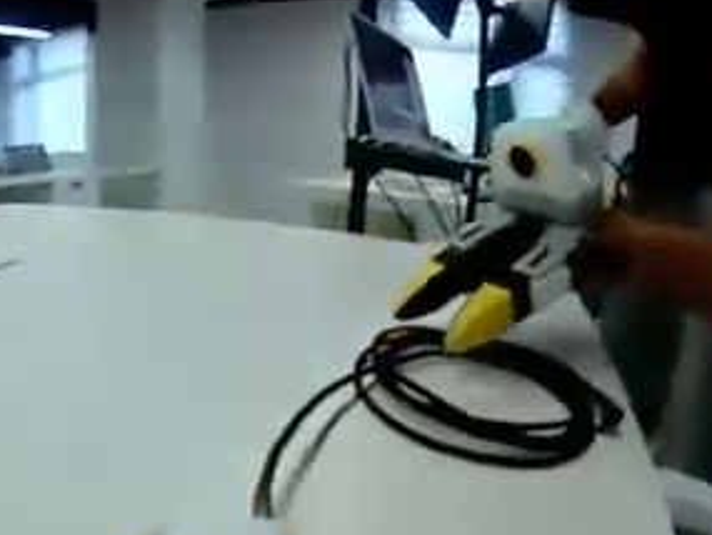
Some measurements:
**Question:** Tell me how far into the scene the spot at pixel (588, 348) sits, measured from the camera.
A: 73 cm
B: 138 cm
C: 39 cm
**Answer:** C: 39 cm

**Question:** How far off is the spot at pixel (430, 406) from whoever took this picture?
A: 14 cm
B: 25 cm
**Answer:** B: 25 cm

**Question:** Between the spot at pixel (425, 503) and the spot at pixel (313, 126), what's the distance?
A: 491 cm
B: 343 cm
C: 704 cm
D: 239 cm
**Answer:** A: 491 cm

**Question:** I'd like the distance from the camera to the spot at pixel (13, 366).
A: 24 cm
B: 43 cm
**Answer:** A: 24 cm

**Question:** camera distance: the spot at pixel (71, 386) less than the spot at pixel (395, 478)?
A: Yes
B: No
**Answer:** B: No

